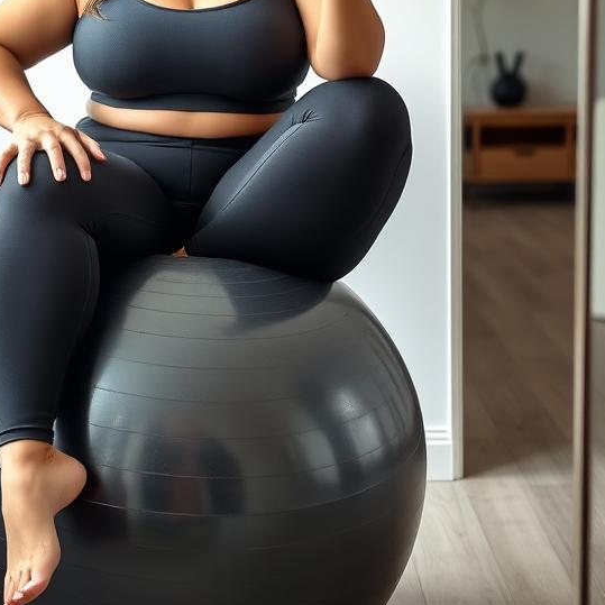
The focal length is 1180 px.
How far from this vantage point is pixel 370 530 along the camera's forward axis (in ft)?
5.13

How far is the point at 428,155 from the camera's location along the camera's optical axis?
2529 millimetres

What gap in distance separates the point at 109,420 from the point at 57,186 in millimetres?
309

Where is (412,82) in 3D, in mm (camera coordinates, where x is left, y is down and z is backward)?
(-233, -464, -2488)

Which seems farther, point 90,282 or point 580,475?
point 90,282

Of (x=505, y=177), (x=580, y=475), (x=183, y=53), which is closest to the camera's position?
(x=580, y=475)

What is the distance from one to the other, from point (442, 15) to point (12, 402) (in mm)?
1410

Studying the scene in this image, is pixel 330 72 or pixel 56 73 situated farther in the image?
pixel 56 73

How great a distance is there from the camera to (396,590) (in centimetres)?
215

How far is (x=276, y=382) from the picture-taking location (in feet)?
4.92

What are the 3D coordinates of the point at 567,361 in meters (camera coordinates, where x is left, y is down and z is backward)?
(-0.76, 0.17, -3.52)

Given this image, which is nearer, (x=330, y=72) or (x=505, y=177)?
(x=330, y=72)

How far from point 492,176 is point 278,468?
4.73 metres

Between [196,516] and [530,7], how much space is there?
5853 millimetres

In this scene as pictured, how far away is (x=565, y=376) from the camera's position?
3.36m

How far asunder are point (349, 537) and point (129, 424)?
318mm

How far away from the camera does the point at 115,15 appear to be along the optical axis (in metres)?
1.71

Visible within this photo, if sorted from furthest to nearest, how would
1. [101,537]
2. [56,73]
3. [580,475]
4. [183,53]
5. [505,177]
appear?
[505,177] > [56,73] > [183,53] > [101,537] > [580,475]

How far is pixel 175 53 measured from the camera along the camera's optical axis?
1705 millimetres

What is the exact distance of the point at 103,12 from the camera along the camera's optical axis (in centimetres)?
172

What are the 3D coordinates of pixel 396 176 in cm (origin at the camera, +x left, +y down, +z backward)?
(-14, -18, -173)

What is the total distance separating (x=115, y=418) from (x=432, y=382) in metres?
1.32

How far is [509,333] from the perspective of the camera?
3748 millimetres
